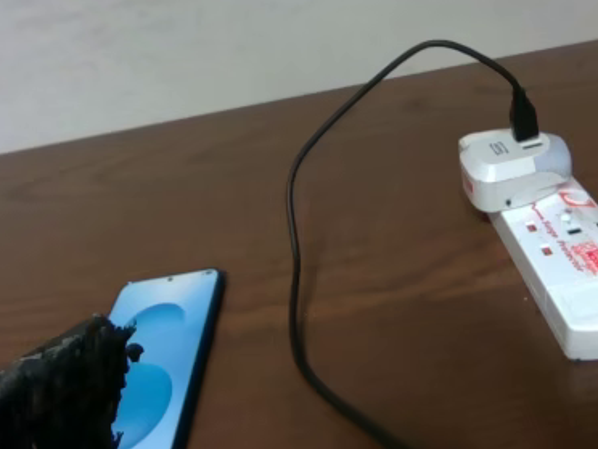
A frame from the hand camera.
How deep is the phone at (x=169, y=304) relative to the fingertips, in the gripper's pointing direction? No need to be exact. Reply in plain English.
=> Ignoring sideways offset, the phone at (x=169, y=304) is ahead of the fingertips along the approach axis by 19cm.
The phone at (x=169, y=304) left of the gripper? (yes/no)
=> yes
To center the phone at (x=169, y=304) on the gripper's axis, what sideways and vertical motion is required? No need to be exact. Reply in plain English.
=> In the tool frame, pointing the fingers straight at the phone at (x=169, y=304) calls for a shift of 13cm left and 15cm down.
